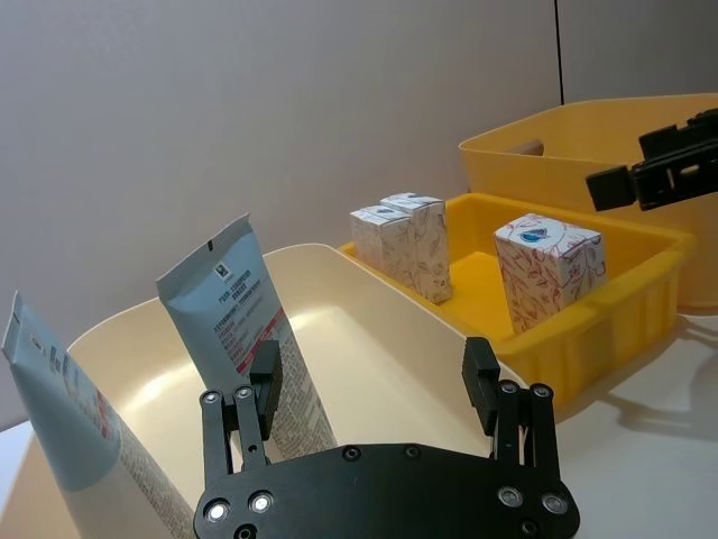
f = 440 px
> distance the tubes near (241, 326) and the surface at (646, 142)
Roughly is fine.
around 255 millimetres
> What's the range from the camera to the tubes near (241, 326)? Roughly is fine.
around 198 millimetres
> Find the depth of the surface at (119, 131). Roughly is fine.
around 392 millimetres
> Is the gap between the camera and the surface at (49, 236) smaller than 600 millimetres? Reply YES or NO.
YES
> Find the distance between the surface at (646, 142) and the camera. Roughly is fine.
around 261 millimetres
